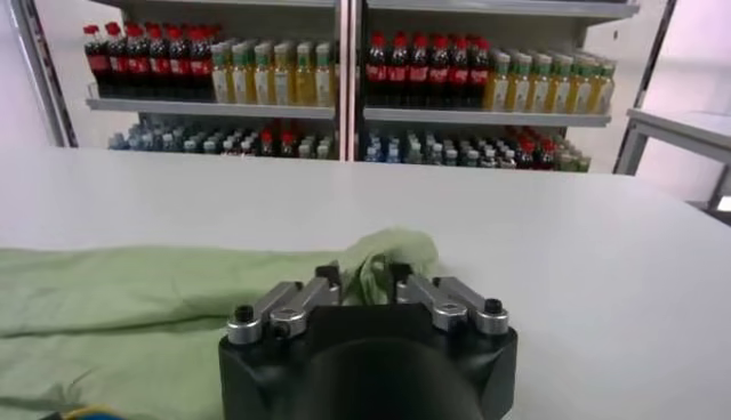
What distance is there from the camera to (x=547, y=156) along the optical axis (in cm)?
138.6

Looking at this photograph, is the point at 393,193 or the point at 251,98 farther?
the point at 251,98

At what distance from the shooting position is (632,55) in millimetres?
1285

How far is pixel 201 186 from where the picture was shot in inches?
19.01

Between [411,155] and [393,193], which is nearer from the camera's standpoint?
[393,193]

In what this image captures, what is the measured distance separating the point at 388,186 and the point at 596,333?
11.75 inches

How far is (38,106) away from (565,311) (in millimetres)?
2667

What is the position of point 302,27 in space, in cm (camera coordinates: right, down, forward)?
(-27.5, -75.9, 153.7)

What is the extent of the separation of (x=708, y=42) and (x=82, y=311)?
2.55m

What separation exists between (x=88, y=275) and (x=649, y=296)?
0.46 meters

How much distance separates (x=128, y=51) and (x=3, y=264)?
126.3cm

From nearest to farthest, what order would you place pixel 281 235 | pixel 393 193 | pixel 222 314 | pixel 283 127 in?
pixel 222 314, pixel 281 235, pixel 393 193, pixel 283 127

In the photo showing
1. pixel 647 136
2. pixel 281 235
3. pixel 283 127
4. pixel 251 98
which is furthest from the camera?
pixel 283 127

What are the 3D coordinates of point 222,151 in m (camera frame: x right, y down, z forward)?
(-0.567, -0.243, 1.454)

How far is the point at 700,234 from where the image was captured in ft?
1.37

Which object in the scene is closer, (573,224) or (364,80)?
(573,224)

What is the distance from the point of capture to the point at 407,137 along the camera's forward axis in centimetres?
150.0

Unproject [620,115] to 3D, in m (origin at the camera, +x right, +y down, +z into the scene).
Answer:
(0.903, -0.355, 1.352)

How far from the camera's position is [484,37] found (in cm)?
153.2

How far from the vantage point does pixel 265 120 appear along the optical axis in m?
1.61

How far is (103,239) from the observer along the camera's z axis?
363 mm

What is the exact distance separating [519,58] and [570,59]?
178 mm

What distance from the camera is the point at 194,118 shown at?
5.313 ft
